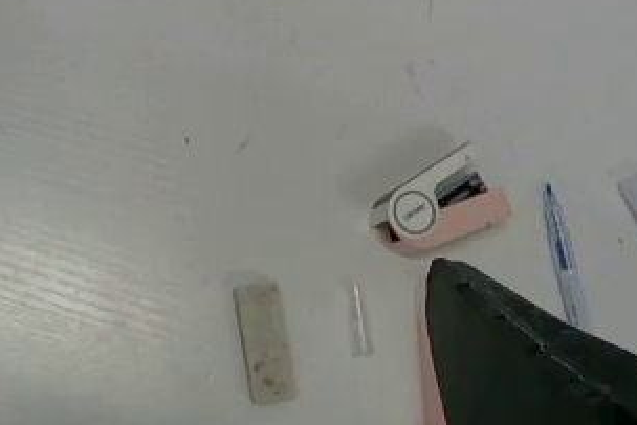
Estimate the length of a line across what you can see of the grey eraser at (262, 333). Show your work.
Actual span: about 5.3 cm
Opposite edges: (255, 285), (274, 401)
Span in pixels = sqrt((274 - 255)^2 + (401 - 285)^2) = 118 px
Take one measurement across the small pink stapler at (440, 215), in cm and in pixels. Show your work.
Actual span: about 3.5 cm
Opposite edges: (416, 177), (455, 239)
Span in pixels = sqrt((455 - 416)^2 + (239 - 177)^2) = 73 px
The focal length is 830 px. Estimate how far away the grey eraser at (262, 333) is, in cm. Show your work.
Distance = focal length * actual span / span in pixels = 830 * 5.3 / 118 = 37.3 cm
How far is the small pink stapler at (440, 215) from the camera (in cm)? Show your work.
Distance = focal length * actual span / span in pixels = 830 * 3.5 / 73 = 39.8 cm
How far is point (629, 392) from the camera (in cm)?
8.4
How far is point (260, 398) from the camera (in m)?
0.373
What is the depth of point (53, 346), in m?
0.371
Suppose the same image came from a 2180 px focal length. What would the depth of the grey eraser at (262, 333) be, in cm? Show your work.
Distance = focal length * actual span / span in pixels = 2180 * 5.3 / 118 = 97.9 cm
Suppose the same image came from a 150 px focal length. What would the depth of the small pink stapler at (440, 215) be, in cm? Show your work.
Distance = focal length * actual span / span in pixels = 150 * 3.5 / 73 = 7.2 cm
